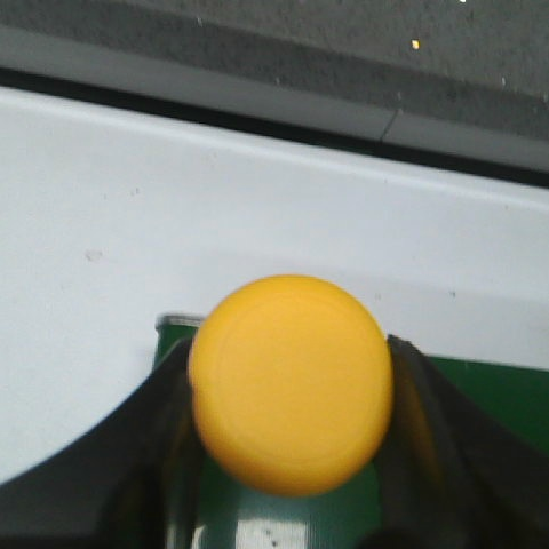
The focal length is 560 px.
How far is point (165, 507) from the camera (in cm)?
8.6
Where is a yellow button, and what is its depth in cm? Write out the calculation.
Position in the image: (293, 380)
Edges: (290, 276), (290, 494)
Size in the image = 494 - 276 = 218 px
True size ~ 4.0 cm
Depth = focal length * true size / size in the image = 560 * 4.0 / 218 = 10.3 cm
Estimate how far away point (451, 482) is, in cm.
7.9
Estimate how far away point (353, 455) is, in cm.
9.9
